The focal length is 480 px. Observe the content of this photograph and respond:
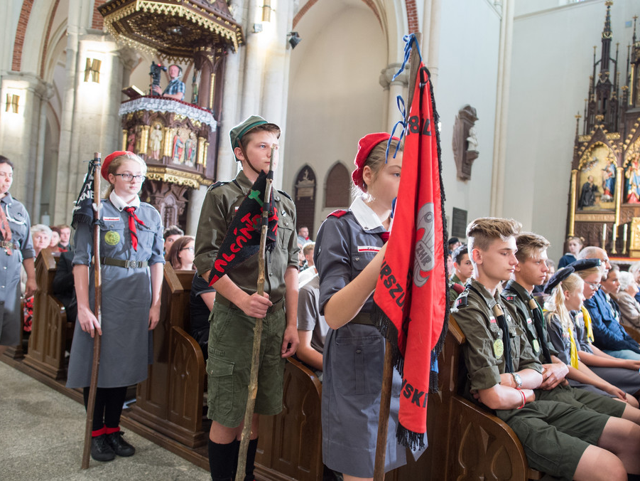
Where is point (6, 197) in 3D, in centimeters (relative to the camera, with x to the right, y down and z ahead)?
(-210, -29, 339)

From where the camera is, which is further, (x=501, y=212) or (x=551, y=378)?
(x=501, y=212)

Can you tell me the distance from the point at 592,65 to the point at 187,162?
1095 centimetres

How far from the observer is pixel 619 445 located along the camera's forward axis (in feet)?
5.86

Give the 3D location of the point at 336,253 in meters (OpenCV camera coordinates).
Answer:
(0.05, 0.04, 1.36)

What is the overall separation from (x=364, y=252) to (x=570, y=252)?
24.0ft

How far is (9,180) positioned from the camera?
3.32 meters

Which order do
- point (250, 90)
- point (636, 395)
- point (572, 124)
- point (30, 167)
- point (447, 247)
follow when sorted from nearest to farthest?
1. point (447, 247)
2. point (636, 395)
3. point (250, 90)
4. point (30, 167)
5. point (572, 124)

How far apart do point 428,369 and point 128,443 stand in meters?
2.24

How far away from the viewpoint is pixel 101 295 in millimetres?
2563

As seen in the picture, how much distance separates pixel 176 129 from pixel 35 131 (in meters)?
5.80

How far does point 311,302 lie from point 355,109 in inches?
411

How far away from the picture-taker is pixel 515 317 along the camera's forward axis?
2147mm

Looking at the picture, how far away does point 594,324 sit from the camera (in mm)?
3579

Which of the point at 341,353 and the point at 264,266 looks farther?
the point at 264,266

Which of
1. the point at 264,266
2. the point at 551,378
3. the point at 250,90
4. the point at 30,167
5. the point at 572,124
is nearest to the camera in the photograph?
the point at 264,266

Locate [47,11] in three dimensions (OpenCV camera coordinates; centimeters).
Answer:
(-546, -461, 1008)

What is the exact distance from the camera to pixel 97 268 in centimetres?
246

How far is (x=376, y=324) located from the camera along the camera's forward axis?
3.81 ft

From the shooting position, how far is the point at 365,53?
1207 centimetres

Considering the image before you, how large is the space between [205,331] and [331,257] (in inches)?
68.1

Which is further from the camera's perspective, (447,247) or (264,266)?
(264,266)

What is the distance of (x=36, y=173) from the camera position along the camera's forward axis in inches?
410
